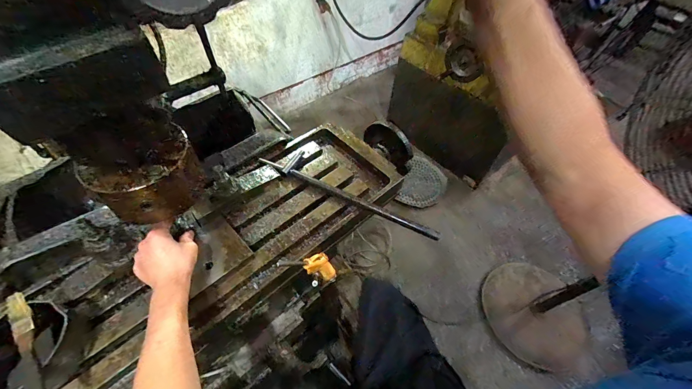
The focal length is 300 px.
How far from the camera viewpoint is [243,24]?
1505 millimetres

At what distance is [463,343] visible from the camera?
1295 millimetres

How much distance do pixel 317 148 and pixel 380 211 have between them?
22.4 cm

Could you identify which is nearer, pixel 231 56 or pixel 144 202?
pixel 144 202

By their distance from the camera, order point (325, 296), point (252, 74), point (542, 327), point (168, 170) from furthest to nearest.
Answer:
point (252, 74), point (542, 327), point (325, 296), point (168, 170)

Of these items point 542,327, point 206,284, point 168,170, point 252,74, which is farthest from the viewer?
point 252,74

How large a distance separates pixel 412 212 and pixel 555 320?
0.767 m

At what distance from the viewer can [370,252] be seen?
1.457m

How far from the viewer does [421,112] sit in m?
1.800

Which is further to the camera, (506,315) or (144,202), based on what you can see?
(506,315)

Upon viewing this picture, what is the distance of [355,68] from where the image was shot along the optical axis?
2.255m

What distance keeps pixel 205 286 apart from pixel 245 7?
147.9cm

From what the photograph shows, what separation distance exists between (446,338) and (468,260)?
16.28 inches

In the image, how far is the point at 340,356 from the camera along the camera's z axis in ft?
2.037

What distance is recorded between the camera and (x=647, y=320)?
267 mm

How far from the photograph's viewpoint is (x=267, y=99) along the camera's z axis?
6.109ft

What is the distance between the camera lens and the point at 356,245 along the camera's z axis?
4.830 feet

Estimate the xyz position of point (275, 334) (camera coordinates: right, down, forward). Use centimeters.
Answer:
(-14.2, 28.0, 60.1)

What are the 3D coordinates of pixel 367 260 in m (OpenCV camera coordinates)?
(0.105, 0.319, 1.454)

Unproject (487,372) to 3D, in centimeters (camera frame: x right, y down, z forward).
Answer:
(58.1, 73.3, 123.7)

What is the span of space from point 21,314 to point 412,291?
4.128ft

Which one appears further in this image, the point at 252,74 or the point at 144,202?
the point at 252,74

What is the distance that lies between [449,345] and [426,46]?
1.448 metres
